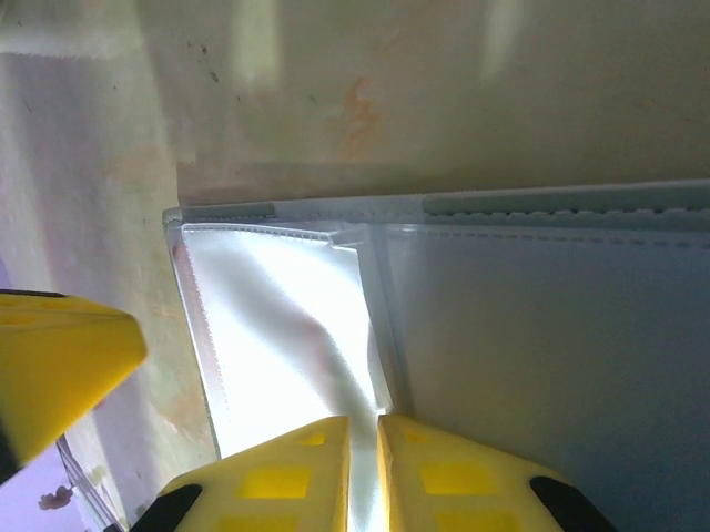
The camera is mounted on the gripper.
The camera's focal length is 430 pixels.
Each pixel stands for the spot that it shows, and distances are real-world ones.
Q1. If I drew a straight line from pixel (625, 152) to pixel (475, 156), how long would it be?
A1. 2.1 centimeters

Q2. How far does pixel (226, 397) sit from pixel (2, 128)?
1: 12.7 centimeters
2: 59.8 centimeters
3: 130.2 centimeters
4: 27.5 centimeters
A2. 4

Q3. Estimate the camera's range to pixel (2, 128).
1: 15.3 centimeters
2: 8.2 centimeters
3: 28.4 centimeters
4: 52.9 centimeters
A3. 3

Q4. Need depth of pixel (113, 167) from the camera.
1: 5.5 centimeters
2: 17.1 centimeters
3: 8.0 centimeters
4: 11.7 centimeters
A4. 2

Q5. Let me know whether pixel (266, 283) is farther from the camera than 5 centimeters.
1: No
2: Yes
A5. 2

Q6. does pixel (625, 152) exceed 10 centimeters in distance from the camera
1: No
2: Yes
A6. 1

